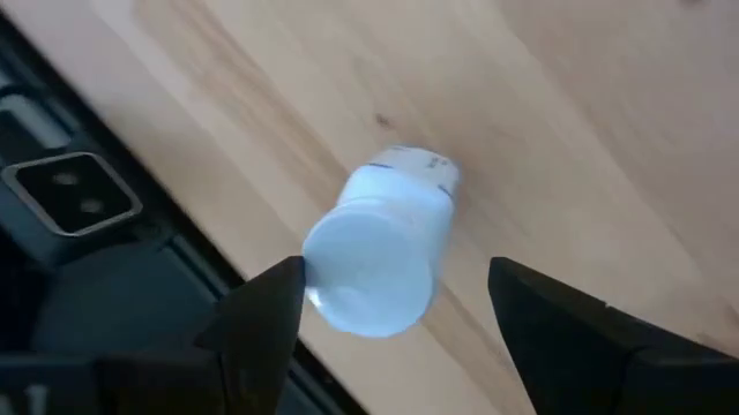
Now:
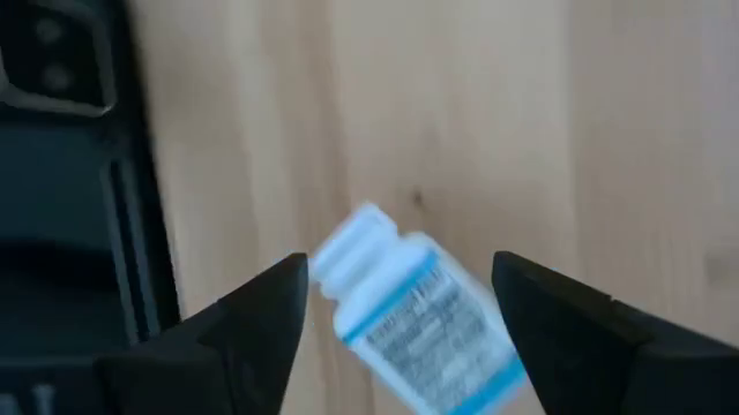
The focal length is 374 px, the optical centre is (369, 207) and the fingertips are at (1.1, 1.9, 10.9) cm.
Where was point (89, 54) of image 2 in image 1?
[103, 180]
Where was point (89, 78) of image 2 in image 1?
[117, 199]
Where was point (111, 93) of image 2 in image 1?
[134, 198]
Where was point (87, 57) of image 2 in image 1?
[102, 182]
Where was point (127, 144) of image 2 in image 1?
[170, 224]
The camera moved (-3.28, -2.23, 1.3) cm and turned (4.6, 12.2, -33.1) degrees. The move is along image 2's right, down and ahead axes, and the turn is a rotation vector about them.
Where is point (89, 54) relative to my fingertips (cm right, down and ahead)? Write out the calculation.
Match in image 1: (103, 180)
Lens distortion: small
Corrected for the turn = (103, 180) rotated by (-4.6, -12.2, 33.1) degrees = (36, 17)
Disparity in x = 36 - 89 = -53 px
Pixels from centre = 36 - 369 = -333 px
Depth = (focal length * move right - pixels from centre * move ahead) / disparity = (374 * (-3.28) - (-333) * 1.3) / (-53) = (-1226.72 - (-432.9)) / (-53) = -793.82 / (-53) = 15.0 cm
Right of the camera ≈ -11.4 cm
Down from the camera ≈ -6.2 cm
From the fingertips = (right, down, depth) - fingertips = (-11.4, -6.2, 15.0) - (1.1, 1.9, 10.9) = (-12.5, -8.1, 4.1) cm
Between the fingers? no
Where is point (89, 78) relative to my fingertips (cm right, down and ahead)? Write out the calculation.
Match in image 1: (117, 199)
Lens distortion: small
Corrected for the turn = (117, 199) rotated by (-4.6, -12.2, 33.1) degrees = (38, 45)
Disparity in x = 38 - 89 = -51 px
Pixels from centre = 38 - 369 = -331 px
Depth = (focal length * move right - pixels from centre * move ahead) / disparity = (374 * (-3.28) - (-331) * 1.3) / (-51) = (-1226.72 - (-430.3)) / (-51) = -796.42 / (-51) = 15.6 cm
Right of the camera ≈ -11.8 cm
Down from the camera ≈ -5.5 cm
From the fingertips = (right, down, depth) - fingertips = (-11.8, -5.5, 15.6) - (1.1, 1.9, 10.9) = (-12.9, -7.4, 4.7) cm
Between the fingers? no
